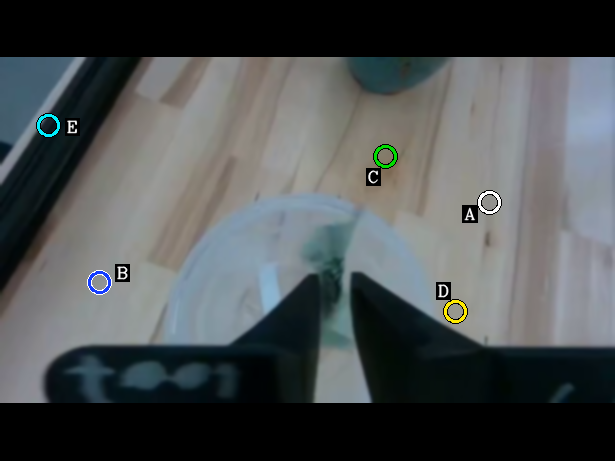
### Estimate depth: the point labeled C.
26 cm

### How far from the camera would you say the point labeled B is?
20 cm

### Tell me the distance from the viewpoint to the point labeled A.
25 cm

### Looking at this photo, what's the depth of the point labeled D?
22 cm

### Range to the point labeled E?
22 cm

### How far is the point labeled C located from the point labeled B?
23 cm

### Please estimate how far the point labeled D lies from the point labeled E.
32 cm

